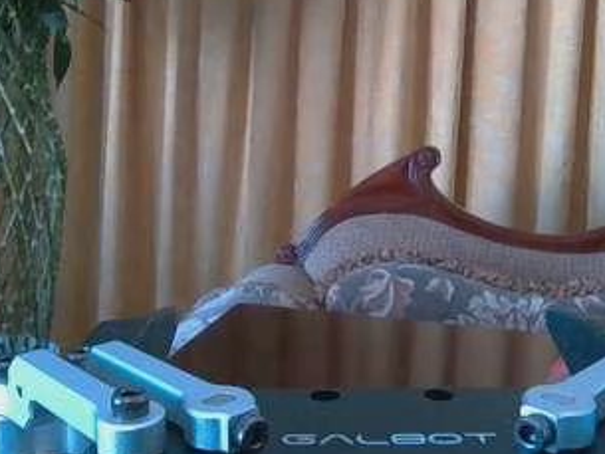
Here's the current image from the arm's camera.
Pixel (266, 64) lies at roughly 239.4 centimeters from the camera.
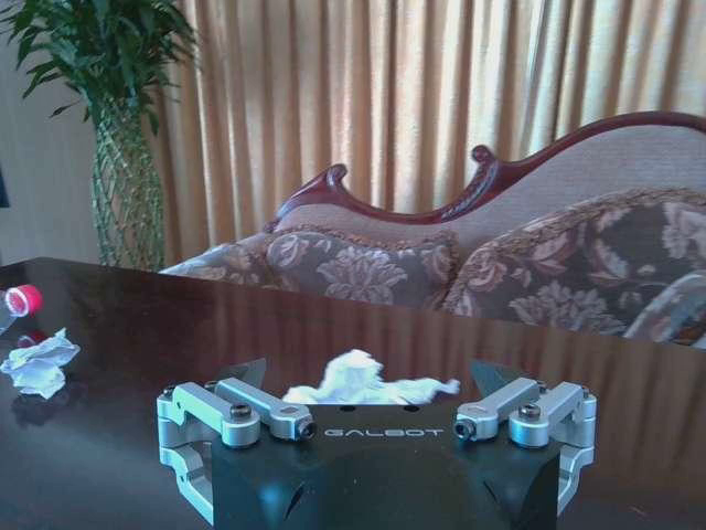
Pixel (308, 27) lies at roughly 213.7 centimeters from the camera.
